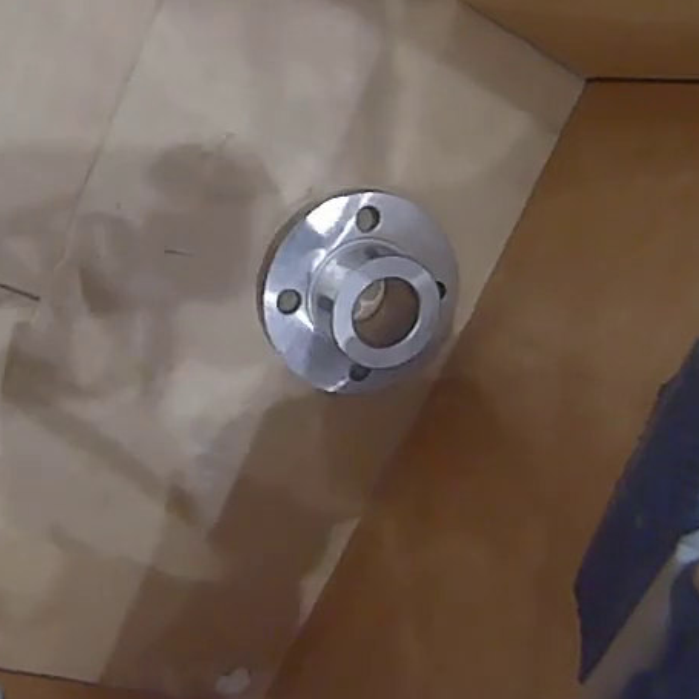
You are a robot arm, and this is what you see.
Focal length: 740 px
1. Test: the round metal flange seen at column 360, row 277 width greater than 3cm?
Yes
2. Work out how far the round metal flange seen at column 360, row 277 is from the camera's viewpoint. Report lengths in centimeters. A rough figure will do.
About 19cm
